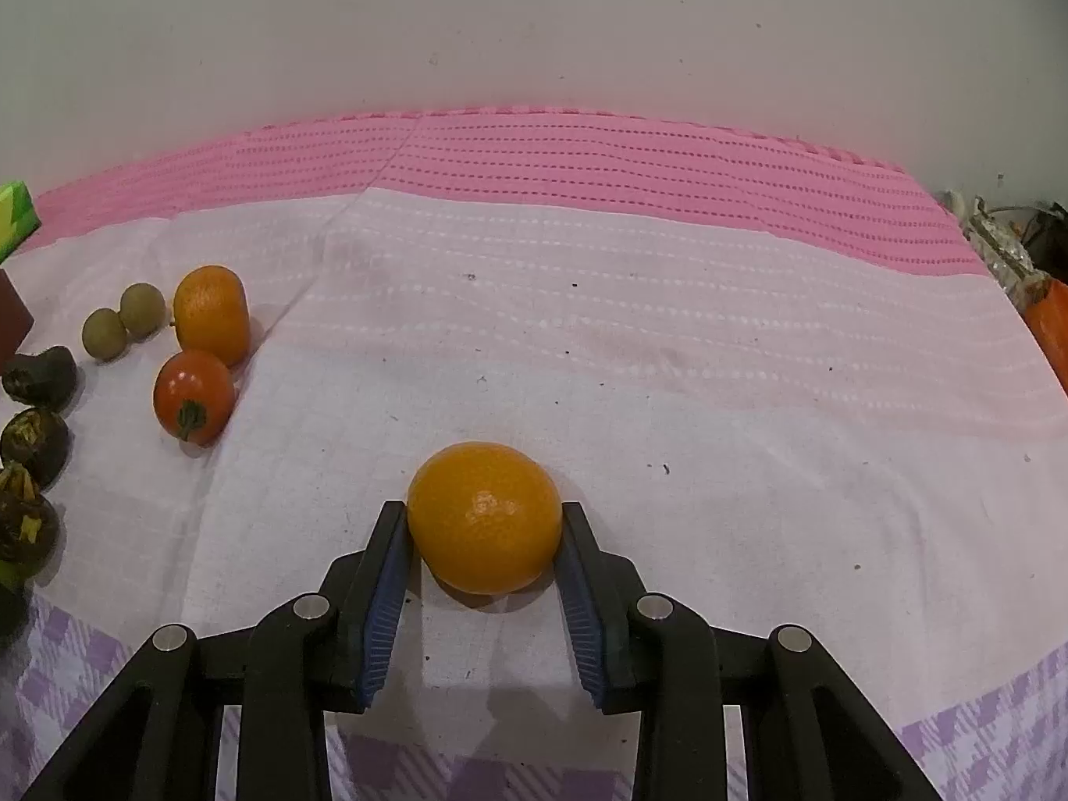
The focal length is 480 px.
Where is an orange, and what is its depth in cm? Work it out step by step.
Pixel: (483, 505)
Edge pixels: (407, 518), (560, 518)
Size in the image = 560 − 407 = 153 px
Actual size ≈ 3.5 cm
Depth = focal length × actual size ÷ size in the image = 480 × 3.5 ÷ 153 = 11.0 cm
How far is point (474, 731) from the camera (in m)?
0.09
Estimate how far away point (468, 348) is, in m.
0.17
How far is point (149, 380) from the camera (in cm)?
17.1
